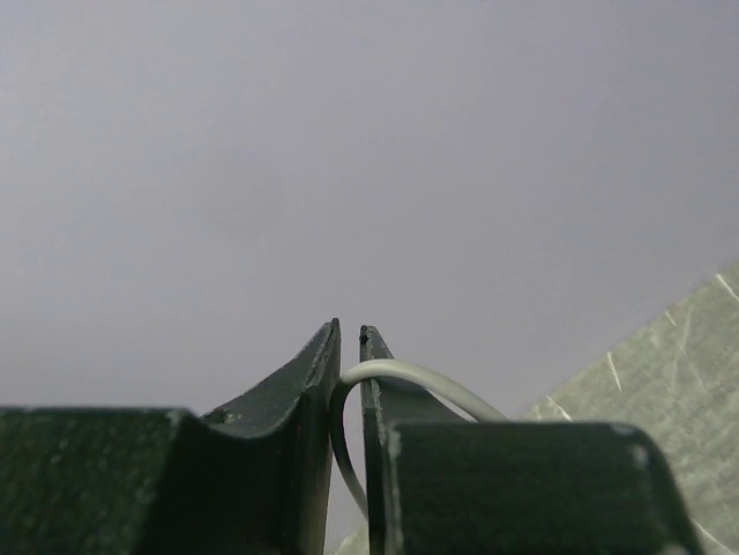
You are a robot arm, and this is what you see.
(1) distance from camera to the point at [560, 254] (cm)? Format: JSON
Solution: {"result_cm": 51.8}
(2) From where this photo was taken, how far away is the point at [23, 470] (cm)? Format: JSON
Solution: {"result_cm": 3.3}
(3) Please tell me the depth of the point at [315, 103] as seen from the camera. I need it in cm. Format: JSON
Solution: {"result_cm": 45.3}
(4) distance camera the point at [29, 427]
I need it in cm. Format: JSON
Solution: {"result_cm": 3.5}
